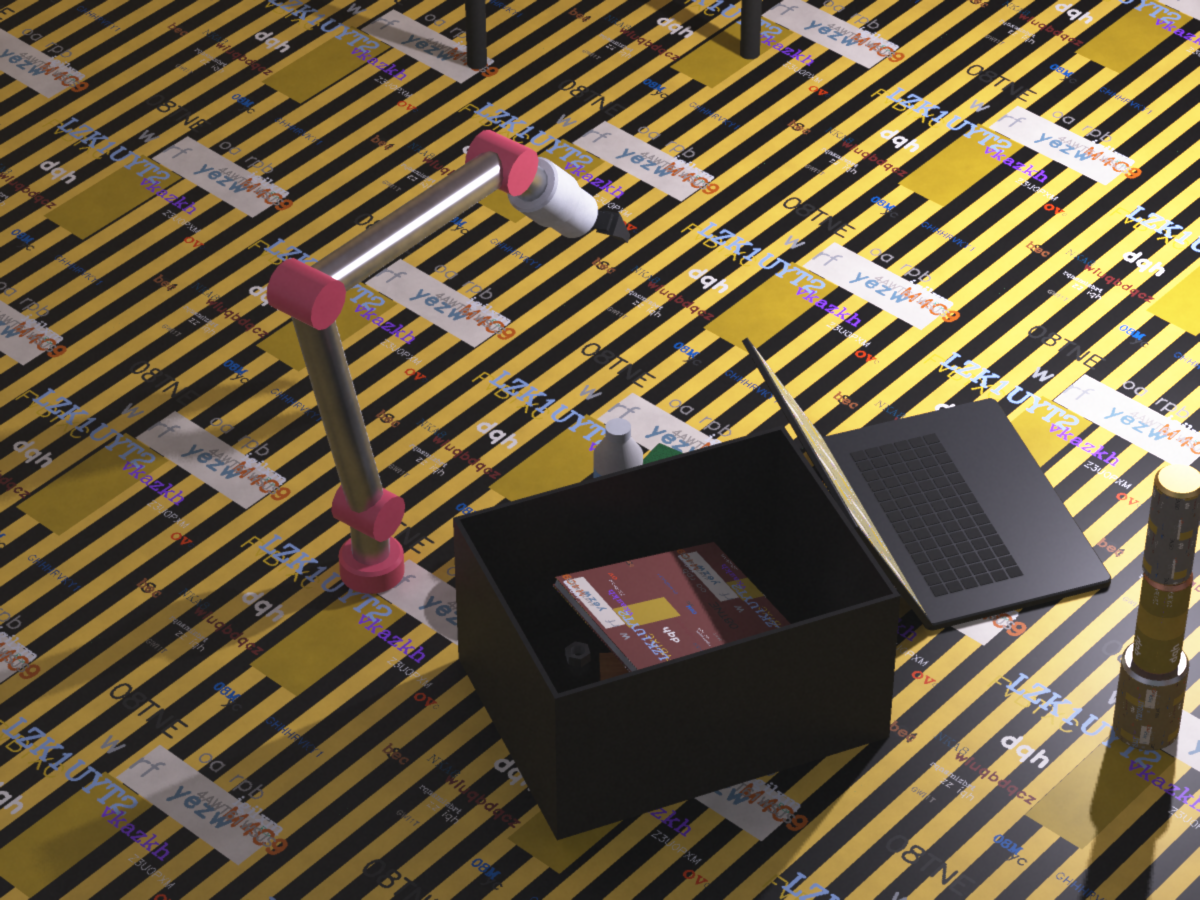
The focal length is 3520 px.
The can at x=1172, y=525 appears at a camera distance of 369 centimetres.
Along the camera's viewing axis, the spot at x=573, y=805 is 379 centimetres out.
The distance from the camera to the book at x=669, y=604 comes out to 390 centimetres.
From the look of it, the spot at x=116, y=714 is 395 centimetres from the camera.
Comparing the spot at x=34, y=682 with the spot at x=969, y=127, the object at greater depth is the spot at x=969, y=127.
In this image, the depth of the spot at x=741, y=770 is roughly 386 centimetres.
